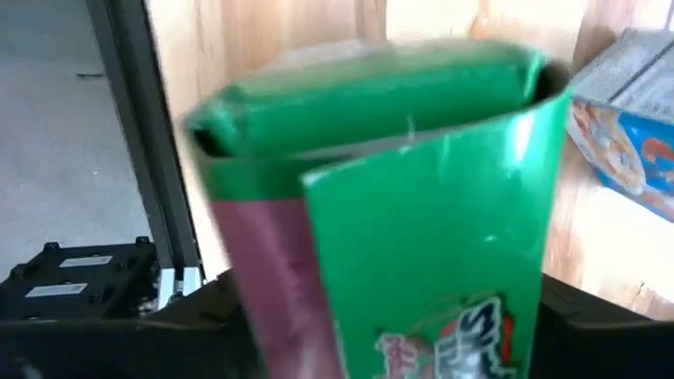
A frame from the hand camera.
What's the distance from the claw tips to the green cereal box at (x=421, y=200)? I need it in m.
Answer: 0.064 meters
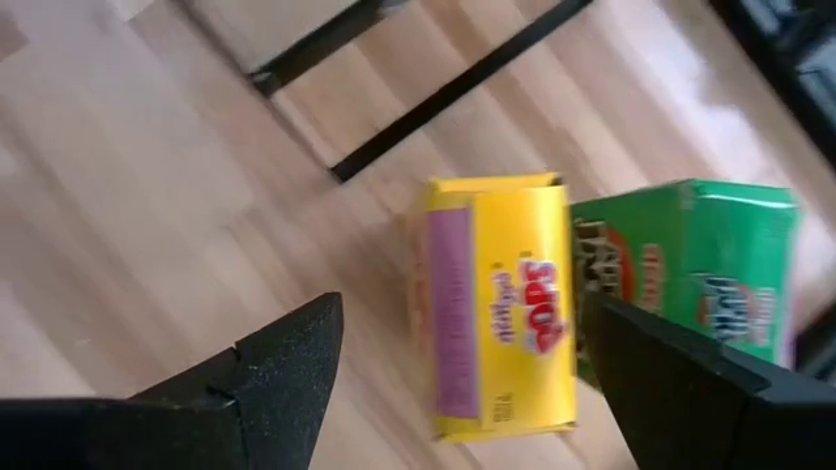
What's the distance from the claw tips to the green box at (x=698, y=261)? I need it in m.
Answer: 0.067 meters
